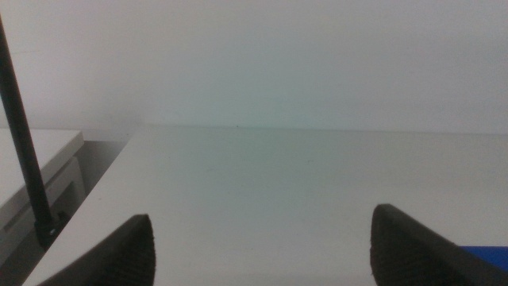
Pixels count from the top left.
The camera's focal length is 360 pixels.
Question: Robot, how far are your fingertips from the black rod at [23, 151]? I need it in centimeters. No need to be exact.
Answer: 43

